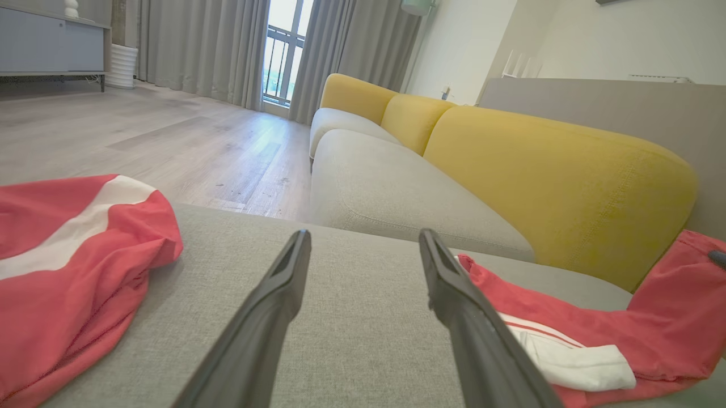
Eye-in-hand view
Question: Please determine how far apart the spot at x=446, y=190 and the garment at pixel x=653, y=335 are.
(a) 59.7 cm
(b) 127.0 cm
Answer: (a)

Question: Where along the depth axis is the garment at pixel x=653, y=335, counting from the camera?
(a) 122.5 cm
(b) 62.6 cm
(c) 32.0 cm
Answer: (c)

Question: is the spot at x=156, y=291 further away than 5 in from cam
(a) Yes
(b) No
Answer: (a)

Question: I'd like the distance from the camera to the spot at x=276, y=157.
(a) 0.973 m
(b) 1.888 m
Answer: (b)

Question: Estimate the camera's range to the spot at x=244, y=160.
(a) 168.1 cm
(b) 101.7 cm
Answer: (a)

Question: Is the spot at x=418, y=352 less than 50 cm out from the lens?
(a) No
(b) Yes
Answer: (b)

